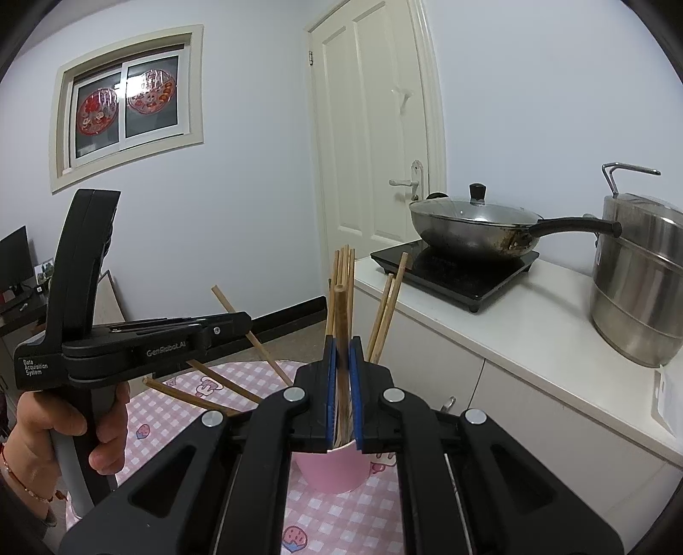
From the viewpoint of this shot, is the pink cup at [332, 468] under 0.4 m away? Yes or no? yes
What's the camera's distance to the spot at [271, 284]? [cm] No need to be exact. around 170 cm
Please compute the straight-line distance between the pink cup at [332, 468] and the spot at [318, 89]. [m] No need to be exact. around 1.70 m
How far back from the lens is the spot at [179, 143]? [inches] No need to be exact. around 45 in
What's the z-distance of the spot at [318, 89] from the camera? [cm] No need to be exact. around 128 cm
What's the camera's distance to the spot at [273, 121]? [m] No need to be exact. around 1.36 m
